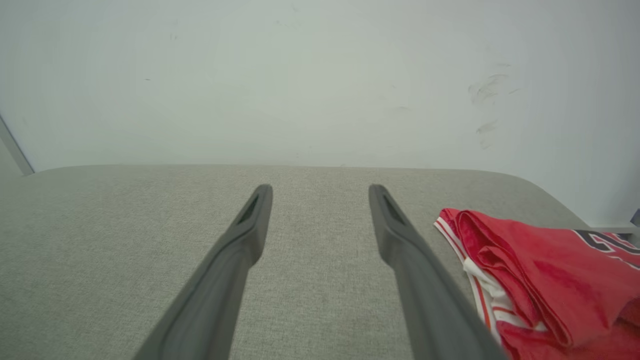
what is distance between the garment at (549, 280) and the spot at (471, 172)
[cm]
Best guess: 29.9 cm.
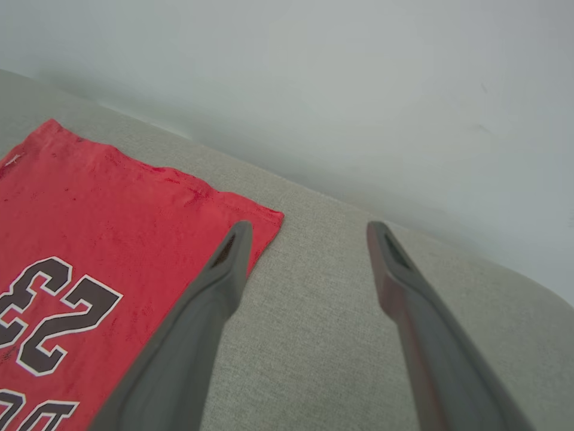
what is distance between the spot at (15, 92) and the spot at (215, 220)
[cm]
Best guess: 42.9 cm.
